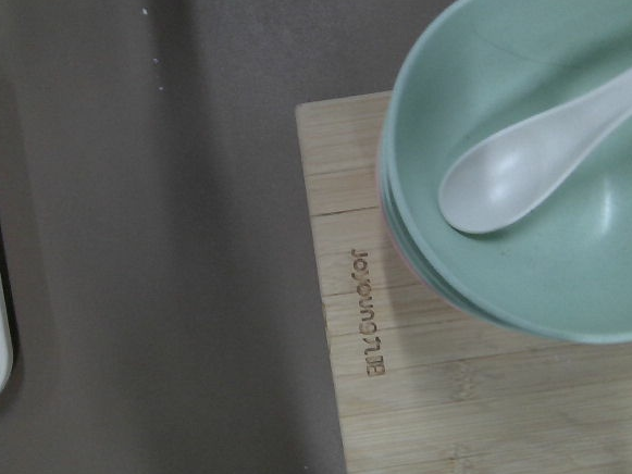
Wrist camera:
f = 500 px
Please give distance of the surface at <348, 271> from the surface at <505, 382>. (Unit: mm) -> about 106 millimetres
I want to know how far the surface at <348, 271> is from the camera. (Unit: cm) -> about 27.9 centimetres
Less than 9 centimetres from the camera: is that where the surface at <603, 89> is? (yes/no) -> no
